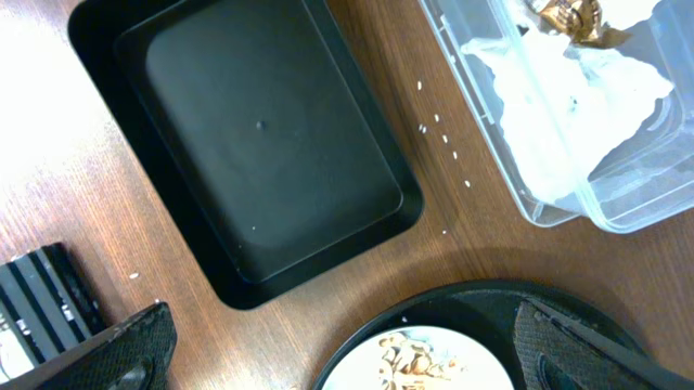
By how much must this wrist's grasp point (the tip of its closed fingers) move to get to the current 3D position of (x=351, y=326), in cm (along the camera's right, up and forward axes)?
(0.5, -8.9, 23.8)

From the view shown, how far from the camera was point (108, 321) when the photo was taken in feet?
1.066

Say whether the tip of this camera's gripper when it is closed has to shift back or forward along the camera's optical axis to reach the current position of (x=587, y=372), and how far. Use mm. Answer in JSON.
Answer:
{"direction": "back", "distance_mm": 27}

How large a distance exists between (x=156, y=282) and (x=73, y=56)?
0.694ft

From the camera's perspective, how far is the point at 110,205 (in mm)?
316

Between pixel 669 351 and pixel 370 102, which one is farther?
pixel 669 351

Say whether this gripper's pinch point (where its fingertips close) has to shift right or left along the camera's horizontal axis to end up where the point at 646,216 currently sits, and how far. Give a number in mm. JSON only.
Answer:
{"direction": "right", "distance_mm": 195}

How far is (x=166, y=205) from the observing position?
28.3 centimetres

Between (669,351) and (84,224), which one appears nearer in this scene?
(84,224)

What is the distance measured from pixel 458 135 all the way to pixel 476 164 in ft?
0.102

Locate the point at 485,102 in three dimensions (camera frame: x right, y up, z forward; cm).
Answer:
(12.3, 8.5, 31.4)

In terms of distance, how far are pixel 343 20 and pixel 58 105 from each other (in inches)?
10.32

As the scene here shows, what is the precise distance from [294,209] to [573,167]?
0.721 ft

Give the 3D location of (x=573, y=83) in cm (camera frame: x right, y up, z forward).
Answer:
(18.8, 9.4, 29.2)

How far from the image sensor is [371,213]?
323mm

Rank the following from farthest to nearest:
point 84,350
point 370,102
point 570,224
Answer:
point 570,224, point 370,102, point 84,350

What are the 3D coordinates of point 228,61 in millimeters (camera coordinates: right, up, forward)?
(-105, 119, 307)

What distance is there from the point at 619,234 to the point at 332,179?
27.9 centimetres

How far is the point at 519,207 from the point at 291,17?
26.8 centimetres

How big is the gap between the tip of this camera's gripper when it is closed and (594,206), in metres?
0.210

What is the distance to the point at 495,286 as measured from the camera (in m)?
0.324

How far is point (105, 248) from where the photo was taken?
0.319 m

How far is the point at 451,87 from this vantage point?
316mm

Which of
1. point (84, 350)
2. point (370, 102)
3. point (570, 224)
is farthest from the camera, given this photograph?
point (570, 224)

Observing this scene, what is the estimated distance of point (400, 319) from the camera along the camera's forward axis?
328 mm

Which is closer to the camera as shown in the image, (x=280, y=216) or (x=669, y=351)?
(x=280, y=216)

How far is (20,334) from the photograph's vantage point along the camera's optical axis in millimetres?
303
